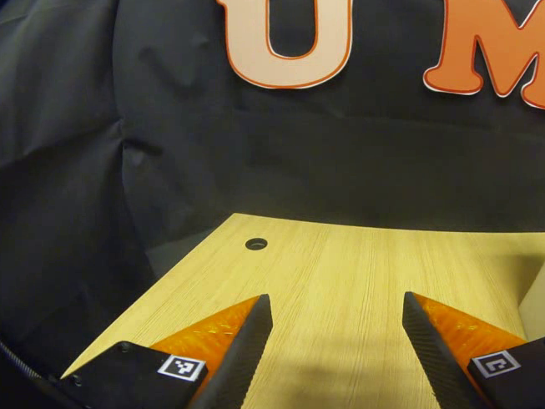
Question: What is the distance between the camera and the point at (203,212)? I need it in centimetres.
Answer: 47.1 cm.

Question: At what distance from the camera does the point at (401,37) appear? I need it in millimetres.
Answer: 213 mm.

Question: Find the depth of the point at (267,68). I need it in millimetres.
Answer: 298 mm.

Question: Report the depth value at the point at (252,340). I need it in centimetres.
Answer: 11.1 cm.

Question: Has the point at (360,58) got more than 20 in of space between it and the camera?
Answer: No.

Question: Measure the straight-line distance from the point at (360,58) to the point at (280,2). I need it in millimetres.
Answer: 135 mm.

